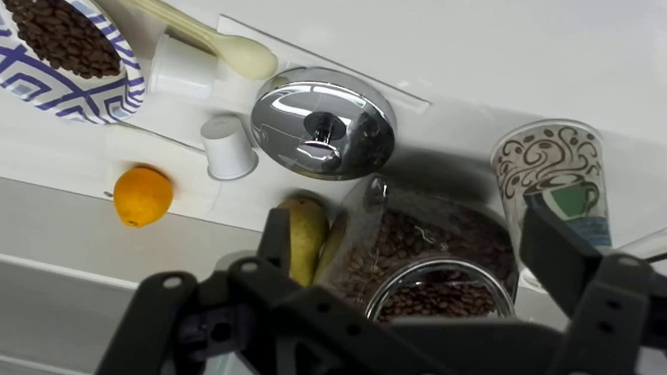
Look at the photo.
So how far away from us is the patterned bowl at pixel (22, 80) in this picture?
[a] 23.7 centimeters
[b] 36.9 centimeters
Answer:
[b]
Planning a pinch grasp: is the white pod at pixel (228, 147) narrower than the 2.3 centimeters finger gap?
[a] No
[b] Yes
Answer:
[a]
Give the depth of the silver lid at pixel (323, 124) relative to the camera.
[a] 36.3 centimeters
[b] 67.8 centimeters
Answer:
[a]
Between the pale spoon at pixel (247, 55) and the pear at pixel (306, 239), which is further from where the shot was taken?
[a] the pale spoon
[b] the pear
Answer:
[b]
length the white pod at pixel (228, 147) please
[a] 6.3 centimeters
[b] 11.0 centimeters
Answer:
[a]
Distance of the silver lid at pixel (323, 124) relative to the pale spoon at pixel (247, 55)?
[a] 17.3 centimeters
[b] 36.3 centimeters
[c] 8.2 centimeters
[d] 76.3 centimeters
Answer:
[c]
